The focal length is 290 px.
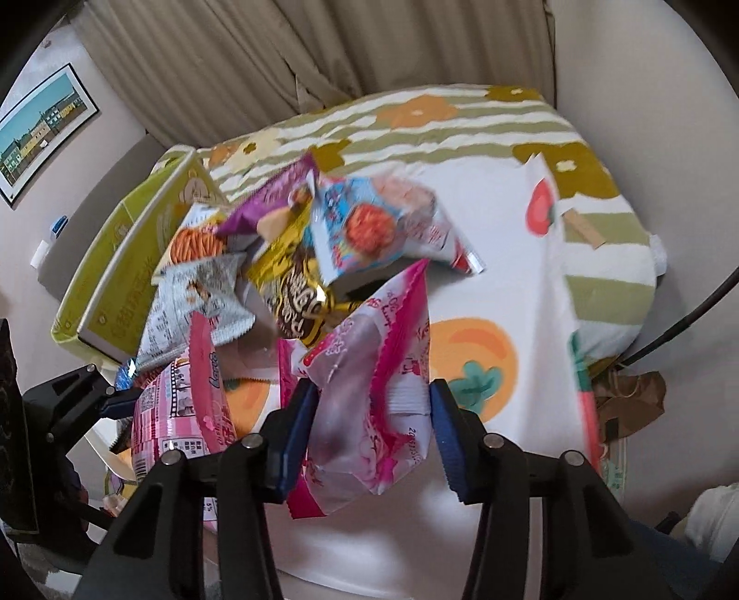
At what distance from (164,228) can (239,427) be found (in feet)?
0.836

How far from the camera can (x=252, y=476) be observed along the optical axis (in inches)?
2.49

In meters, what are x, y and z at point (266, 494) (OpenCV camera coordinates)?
(-0.028, 0.049, 0.062)

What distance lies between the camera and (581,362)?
0.112 m

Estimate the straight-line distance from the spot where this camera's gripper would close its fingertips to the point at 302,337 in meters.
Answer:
0.066

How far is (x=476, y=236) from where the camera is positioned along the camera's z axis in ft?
0.772

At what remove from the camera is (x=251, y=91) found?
1.028m

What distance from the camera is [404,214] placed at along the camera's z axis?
0.573 ft

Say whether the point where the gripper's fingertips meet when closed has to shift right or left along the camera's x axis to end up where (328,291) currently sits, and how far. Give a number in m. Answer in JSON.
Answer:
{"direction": "left", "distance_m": 0.026}

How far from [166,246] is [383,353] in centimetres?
32.6

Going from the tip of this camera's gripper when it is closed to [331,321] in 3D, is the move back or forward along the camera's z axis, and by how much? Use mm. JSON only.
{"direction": "forward", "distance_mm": 41}

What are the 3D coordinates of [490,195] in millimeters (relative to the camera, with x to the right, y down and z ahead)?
(123, -122, 254)

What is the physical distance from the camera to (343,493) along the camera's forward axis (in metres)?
0.101

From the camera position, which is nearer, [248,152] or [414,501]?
[414,501]

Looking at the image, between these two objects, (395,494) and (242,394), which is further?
(242,394)

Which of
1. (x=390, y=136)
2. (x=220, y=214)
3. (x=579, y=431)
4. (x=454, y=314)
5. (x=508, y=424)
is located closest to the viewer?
(x=579, y=431)

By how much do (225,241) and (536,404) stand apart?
1.006 feet

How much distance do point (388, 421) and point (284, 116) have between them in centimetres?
159.1

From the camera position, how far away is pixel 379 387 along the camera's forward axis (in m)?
0.102

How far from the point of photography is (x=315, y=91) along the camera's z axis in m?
1.001

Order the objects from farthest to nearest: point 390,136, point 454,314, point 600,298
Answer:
point 390,136 → point 600,298 → point 454,314

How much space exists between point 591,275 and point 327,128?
995mm

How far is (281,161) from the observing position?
87.6cm

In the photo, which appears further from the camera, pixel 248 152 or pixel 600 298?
pixel 248 152

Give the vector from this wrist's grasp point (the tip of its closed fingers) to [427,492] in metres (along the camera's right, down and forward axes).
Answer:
(0.034, 0.074, 0.019)

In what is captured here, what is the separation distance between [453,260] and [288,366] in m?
0.138

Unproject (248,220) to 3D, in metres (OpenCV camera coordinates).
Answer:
(-0.107, -0.082, 0.222)
